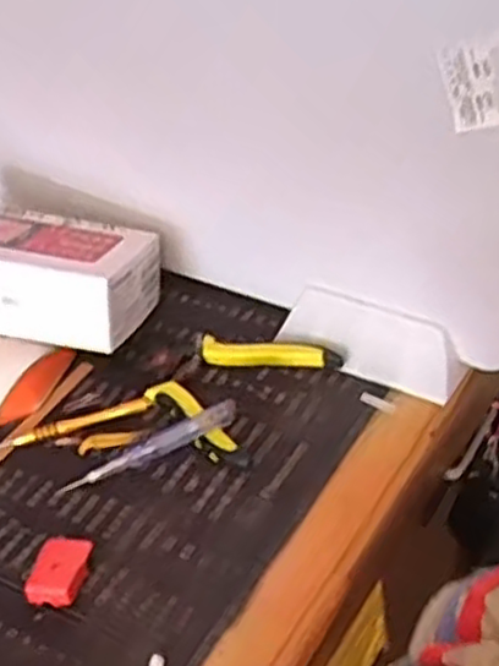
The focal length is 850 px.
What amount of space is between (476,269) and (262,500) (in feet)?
0.63

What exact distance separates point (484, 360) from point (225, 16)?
10.77 inches

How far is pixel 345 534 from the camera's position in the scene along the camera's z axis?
1.594 ft

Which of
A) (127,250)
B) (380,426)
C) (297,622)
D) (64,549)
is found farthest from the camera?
(127,250)

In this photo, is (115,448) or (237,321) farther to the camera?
(237,321)

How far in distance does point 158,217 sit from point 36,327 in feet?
0.42

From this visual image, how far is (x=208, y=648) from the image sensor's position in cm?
44.2

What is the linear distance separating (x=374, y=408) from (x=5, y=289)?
10.14 inches

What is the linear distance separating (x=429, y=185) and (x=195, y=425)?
20.4 cm

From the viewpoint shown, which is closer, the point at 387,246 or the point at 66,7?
the point at 387,246

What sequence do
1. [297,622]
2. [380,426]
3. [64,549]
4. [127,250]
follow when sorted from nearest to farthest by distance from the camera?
[297,622], [64,549], [380,426], [127,250]

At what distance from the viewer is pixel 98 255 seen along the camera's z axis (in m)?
0.61

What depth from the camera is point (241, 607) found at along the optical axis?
456 millimetres

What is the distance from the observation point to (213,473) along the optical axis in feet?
1.75

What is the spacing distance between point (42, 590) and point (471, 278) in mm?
311

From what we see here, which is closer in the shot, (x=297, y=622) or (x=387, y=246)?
(x=297, y=622)

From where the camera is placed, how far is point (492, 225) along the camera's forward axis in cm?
48.8

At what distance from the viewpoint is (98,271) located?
585 millimetres

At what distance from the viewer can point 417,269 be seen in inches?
21.51

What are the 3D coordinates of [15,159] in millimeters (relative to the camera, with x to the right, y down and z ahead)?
(-180, -131, 721)

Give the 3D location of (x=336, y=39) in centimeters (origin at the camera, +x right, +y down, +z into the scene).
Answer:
(5.3, -17.0, 53.3)

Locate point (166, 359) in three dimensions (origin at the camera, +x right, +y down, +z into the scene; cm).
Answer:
(-5.6, 2.0, 60.7)

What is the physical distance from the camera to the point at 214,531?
504mm
